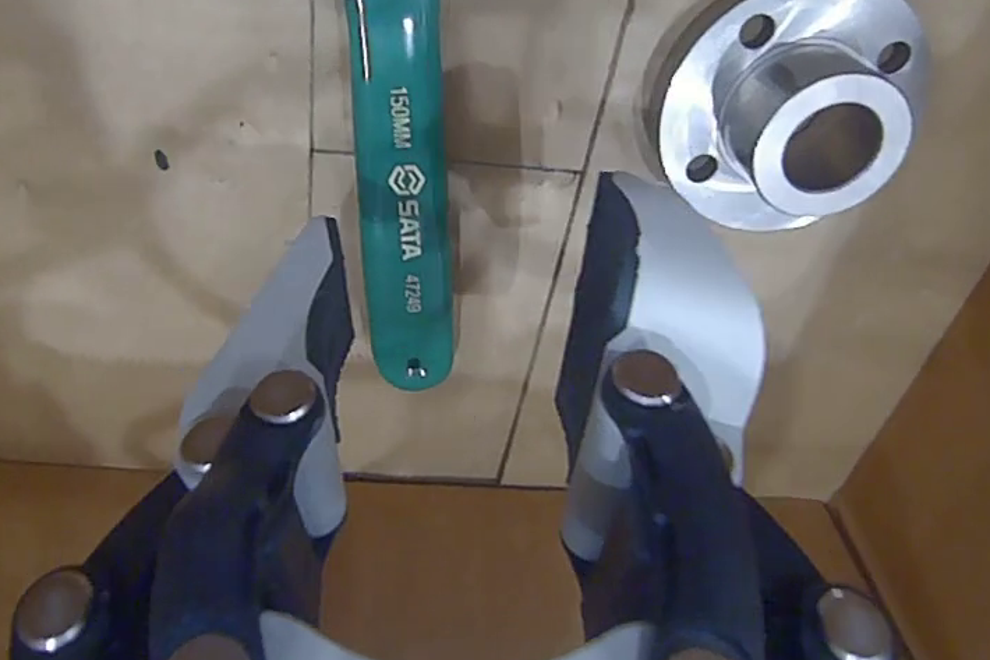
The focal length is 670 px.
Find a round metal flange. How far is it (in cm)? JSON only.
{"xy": [791, 108], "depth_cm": 12.3}
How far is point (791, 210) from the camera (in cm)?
13.6
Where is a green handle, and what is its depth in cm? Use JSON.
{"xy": [393, 6], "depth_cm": 12.5}
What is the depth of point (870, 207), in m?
0.163
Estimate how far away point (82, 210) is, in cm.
15.1
